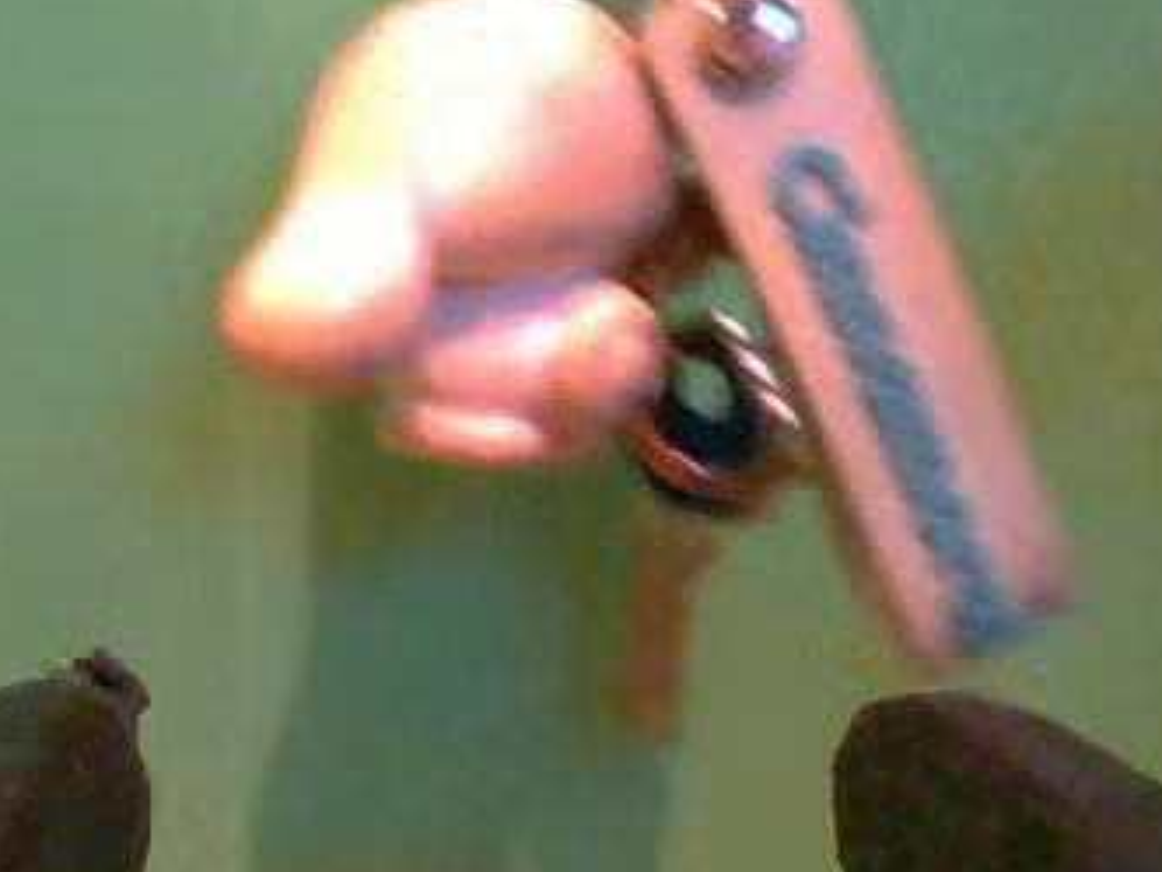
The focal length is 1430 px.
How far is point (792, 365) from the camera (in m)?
0.114
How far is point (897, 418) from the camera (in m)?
0.114
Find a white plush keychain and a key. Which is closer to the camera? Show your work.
White plush keychain: at (519, 162), depth: about 10.4 cm
Key: at (712, 446), depth: about 12.7 cm
Depths: 10.4 < 12.7
Answer: white plush keychain
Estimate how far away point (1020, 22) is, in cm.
14.2
